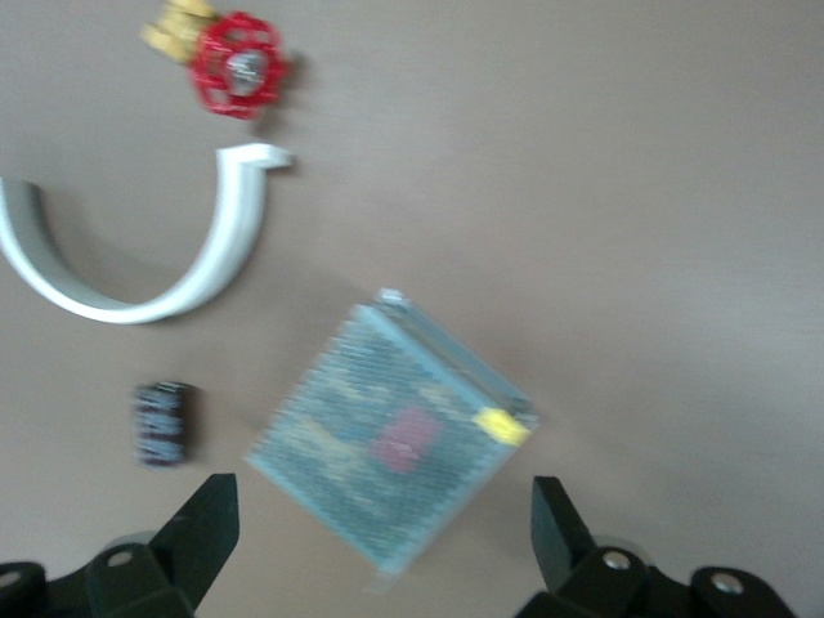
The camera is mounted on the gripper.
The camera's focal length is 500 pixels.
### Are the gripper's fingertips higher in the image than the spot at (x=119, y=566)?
yes

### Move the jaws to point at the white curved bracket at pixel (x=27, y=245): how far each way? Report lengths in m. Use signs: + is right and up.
[-0.224, +0.092]

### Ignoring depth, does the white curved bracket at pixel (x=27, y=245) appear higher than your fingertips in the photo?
yes

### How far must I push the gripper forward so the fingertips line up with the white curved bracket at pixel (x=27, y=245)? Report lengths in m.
0.142

